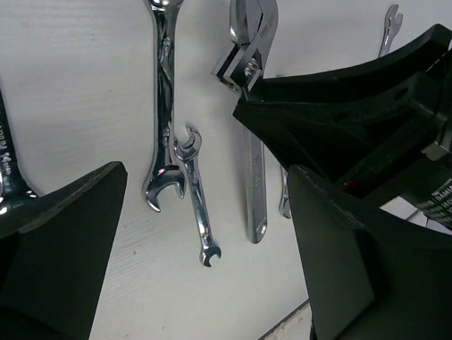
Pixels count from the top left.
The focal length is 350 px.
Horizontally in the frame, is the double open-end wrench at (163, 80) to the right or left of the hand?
Left
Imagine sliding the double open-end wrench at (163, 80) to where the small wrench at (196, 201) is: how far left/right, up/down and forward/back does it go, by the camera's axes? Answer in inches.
Right by 0.7 inches, then down by 3.6 inches, then forward by 1.9 inches
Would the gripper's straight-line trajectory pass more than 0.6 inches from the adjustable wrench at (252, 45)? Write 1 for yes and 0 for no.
1
